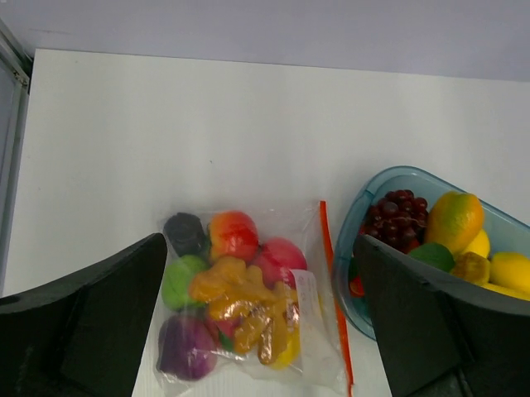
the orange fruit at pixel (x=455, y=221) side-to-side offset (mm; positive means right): 254
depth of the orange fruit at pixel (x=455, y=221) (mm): 428
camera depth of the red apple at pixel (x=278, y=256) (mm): 406
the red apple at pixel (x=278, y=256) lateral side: right
